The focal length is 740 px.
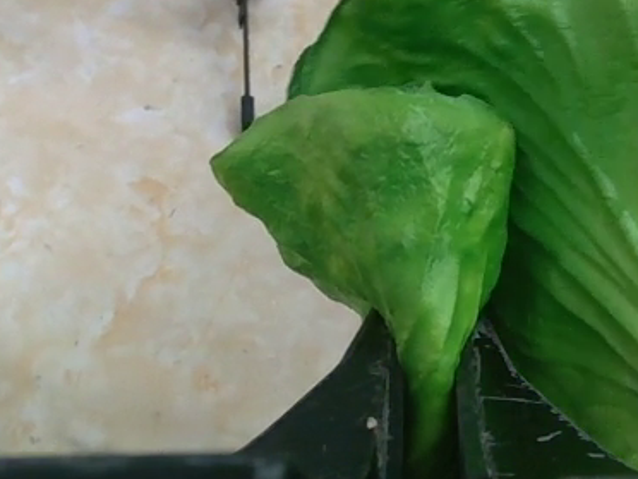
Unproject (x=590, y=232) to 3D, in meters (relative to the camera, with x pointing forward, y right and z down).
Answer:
(0.102, 0.039, -0.001)

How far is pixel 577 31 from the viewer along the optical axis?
0.10 meters

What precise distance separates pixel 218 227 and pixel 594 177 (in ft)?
1.04

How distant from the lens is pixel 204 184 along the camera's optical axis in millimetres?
418

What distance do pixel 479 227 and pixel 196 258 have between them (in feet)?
0.98

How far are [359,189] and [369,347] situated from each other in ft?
0.08

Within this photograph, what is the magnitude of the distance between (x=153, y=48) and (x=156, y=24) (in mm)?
21

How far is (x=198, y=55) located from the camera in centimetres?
46.9

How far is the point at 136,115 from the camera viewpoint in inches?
17.31

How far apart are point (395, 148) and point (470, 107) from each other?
0.043ft

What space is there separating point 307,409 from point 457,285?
0.093 ft

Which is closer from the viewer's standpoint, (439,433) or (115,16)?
(439,433)

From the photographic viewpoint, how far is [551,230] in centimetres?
10.7

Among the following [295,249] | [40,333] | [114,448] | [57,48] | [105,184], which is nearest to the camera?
[295,249]

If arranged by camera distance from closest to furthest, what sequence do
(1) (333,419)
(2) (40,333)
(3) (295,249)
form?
(1) (333,419) → (3) (295,249) → (2) (40,333)

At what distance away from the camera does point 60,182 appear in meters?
0.41

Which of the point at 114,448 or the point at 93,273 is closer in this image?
the point at 114,448

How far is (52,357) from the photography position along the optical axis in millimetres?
361

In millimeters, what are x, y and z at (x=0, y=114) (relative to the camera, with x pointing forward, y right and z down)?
(433, -171, -69)

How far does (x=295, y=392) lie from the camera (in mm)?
358

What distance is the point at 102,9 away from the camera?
0.48 m

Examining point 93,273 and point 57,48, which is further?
point 57,48

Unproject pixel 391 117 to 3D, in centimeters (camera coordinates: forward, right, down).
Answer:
(10.8, 1.1, -1.8)
